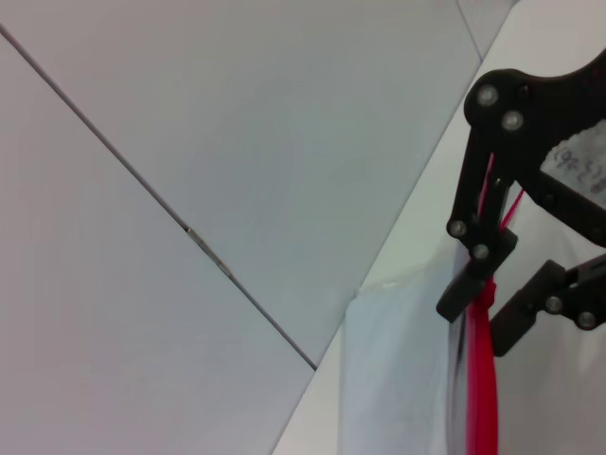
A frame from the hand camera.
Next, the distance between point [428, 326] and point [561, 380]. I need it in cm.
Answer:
Straight line: 10.5cm.
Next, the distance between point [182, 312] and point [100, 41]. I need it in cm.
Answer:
Straight line: 17.0cm.
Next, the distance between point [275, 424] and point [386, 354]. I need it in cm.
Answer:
Straight line: 9.9cm.
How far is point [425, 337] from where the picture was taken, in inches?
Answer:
16.7in from the camera.
